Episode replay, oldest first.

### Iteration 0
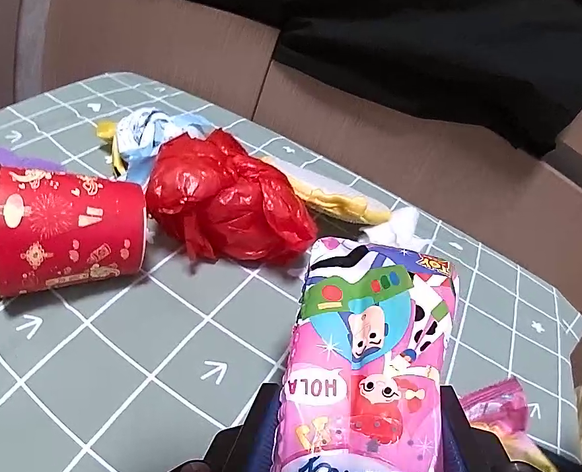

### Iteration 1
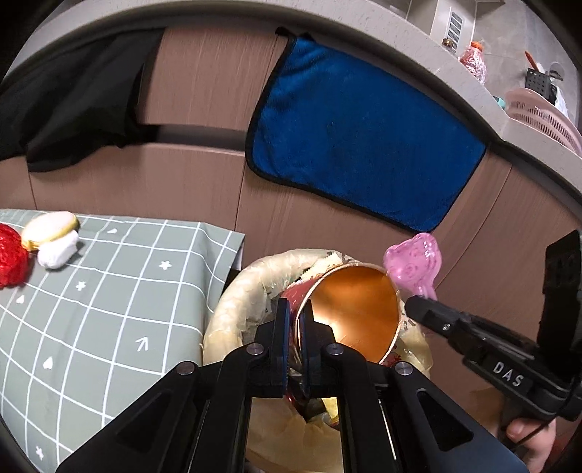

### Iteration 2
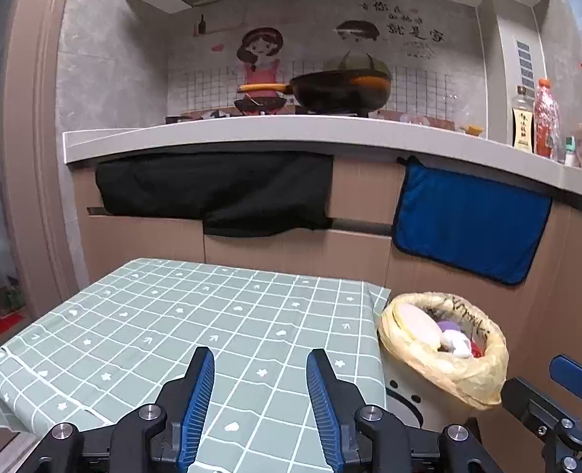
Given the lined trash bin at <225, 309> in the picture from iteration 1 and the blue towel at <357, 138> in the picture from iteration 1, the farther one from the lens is the blue towel.
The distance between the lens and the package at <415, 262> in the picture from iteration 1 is 0.157 m.
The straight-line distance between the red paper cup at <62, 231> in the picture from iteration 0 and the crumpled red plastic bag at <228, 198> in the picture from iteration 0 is 0.089 m.
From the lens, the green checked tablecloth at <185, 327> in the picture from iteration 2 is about 0.435 m away.
